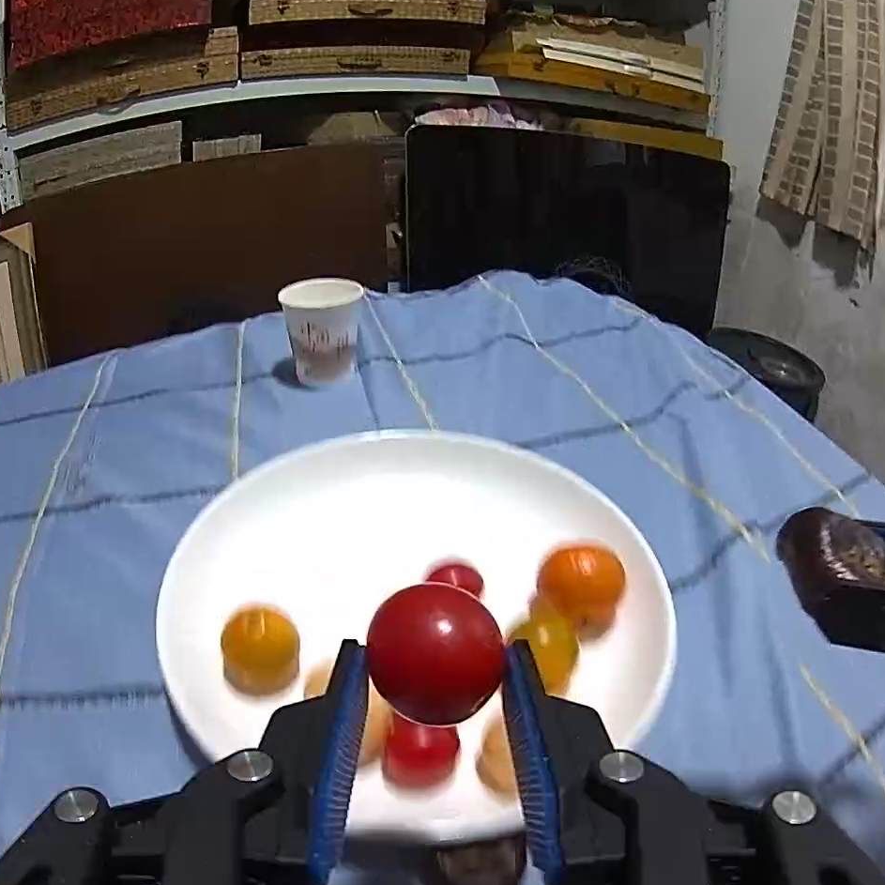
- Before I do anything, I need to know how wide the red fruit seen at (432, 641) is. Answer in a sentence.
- I'd put it at 2.8 centimeters.
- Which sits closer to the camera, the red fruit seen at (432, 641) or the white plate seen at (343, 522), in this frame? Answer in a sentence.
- The red fruit sits closer.
